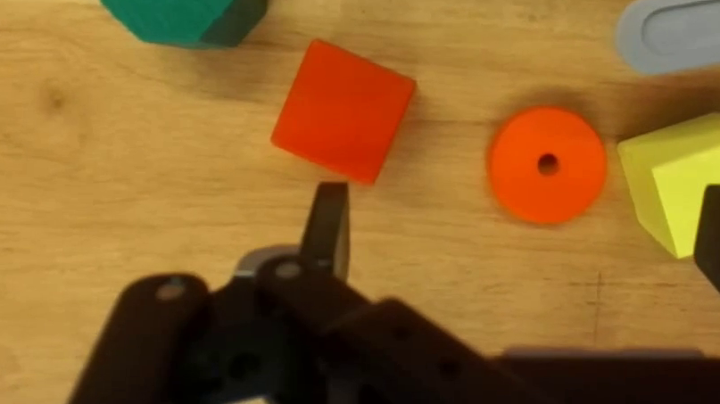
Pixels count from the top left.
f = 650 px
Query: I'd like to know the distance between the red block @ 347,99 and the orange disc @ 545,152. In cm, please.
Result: 6.4 cm.
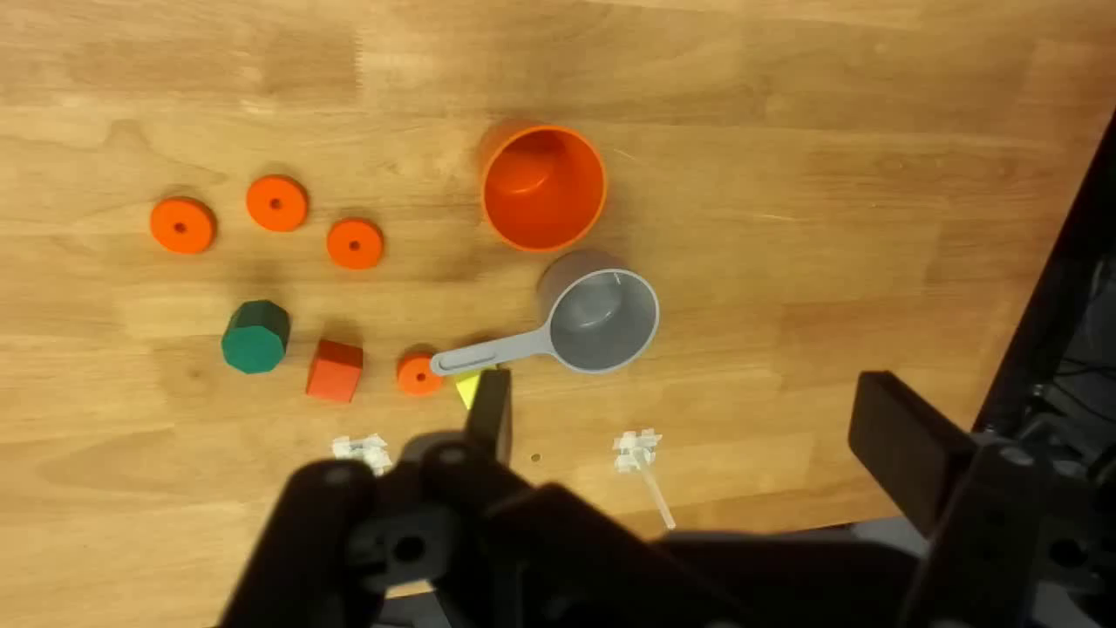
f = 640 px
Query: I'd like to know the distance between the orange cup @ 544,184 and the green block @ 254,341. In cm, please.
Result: 22.4 cm.
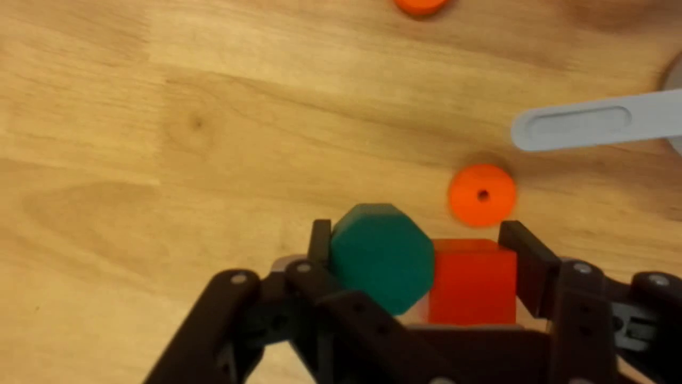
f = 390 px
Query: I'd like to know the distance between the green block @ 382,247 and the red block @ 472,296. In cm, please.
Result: 3.8 cm.
